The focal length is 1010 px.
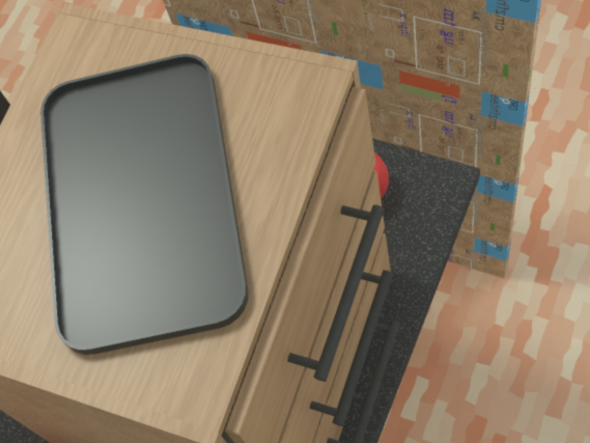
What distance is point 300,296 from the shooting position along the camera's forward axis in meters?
0.813

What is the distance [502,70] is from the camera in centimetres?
140.0

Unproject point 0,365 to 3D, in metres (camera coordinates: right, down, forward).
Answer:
(-0.230, 0.113, 0.774)

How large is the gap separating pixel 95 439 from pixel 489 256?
1.185m

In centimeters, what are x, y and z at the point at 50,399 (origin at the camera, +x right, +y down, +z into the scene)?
(-19.7, 14.3, 79.9)

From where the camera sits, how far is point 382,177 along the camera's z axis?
1241 millimetres

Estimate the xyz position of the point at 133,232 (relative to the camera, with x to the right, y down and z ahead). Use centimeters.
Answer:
(-13.0, 0.9, 80.6)

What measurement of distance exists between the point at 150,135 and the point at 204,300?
16.0cm

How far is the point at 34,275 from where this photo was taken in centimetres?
80.5

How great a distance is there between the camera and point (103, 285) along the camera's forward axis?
2.589ft

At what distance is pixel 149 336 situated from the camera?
2.477 ft

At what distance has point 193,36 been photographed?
2.905 feet

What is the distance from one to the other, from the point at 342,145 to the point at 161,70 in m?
0.175

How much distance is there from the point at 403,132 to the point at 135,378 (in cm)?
99.1

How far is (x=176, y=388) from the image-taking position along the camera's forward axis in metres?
0.747

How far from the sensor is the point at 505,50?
1.357m

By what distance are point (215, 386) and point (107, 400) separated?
8.3cm
